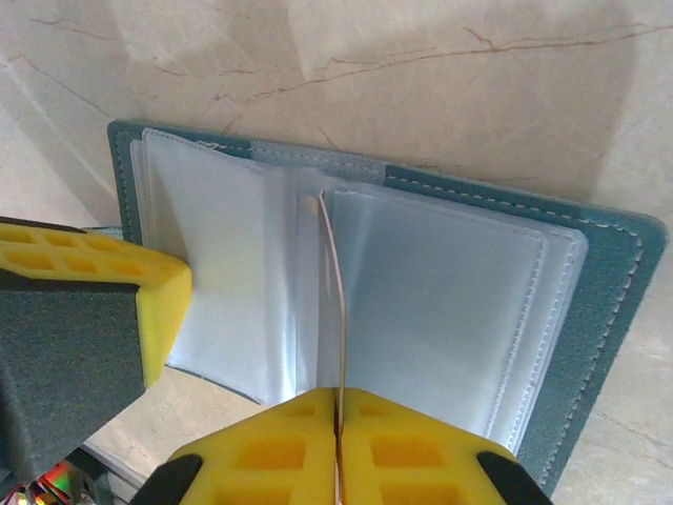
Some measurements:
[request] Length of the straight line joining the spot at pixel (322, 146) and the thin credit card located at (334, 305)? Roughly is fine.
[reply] Around 2 inches.
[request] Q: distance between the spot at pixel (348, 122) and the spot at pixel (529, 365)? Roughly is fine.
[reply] Around 3 inches.
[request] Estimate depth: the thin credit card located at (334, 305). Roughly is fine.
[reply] Around 5 inches.
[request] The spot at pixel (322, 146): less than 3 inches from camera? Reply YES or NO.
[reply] NO.
